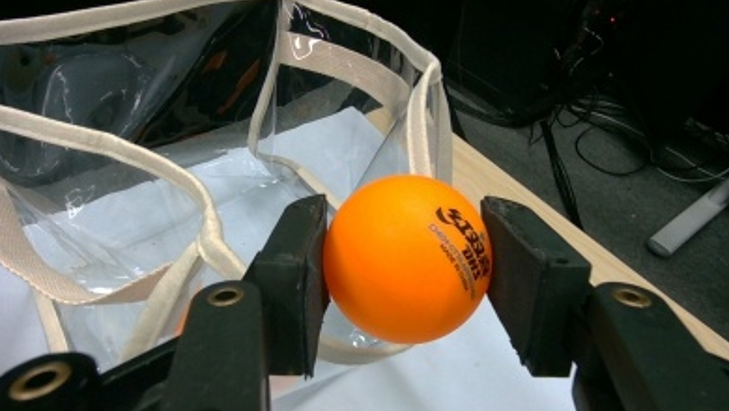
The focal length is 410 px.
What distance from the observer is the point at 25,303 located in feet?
1.042

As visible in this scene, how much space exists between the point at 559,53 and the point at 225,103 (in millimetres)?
1547

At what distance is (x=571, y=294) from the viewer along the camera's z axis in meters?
0.069

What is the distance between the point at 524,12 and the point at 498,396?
140.8 centimetres

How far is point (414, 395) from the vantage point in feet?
0.944

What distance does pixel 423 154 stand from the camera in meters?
0.178

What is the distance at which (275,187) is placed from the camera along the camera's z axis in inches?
16.48

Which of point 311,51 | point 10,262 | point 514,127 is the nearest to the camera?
point 10,262

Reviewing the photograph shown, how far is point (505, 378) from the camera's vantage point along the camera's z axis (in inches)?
11.77

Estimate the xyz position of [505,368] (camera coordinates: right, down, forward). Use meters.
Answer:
(0.107, 0.124, 0.304)

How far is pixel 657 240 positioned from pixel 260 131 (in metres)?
1.281

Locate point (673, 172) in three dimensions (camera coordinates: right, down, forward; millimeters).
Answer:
(1119, -118, 1439)

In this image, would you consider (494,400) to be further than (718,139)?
No

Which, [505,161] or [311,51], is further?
[505,161]

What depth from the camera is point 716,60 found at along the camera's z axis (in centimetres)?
114.7

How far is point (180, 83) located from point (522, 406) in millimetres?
337

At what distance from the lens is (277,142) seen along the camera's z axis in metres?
0.462
